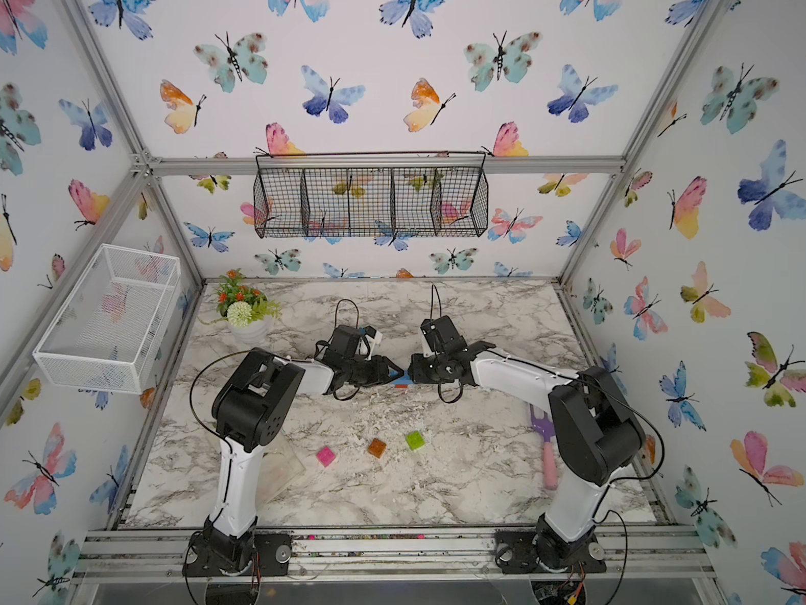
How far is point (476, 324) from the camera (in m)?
1.128
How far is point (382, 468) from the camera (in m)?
0.864
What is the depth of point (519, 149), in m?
0.950
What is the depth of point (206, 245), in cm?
117.0
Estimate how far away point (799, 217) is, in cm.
58.6
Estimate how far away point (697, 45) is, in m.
0.748
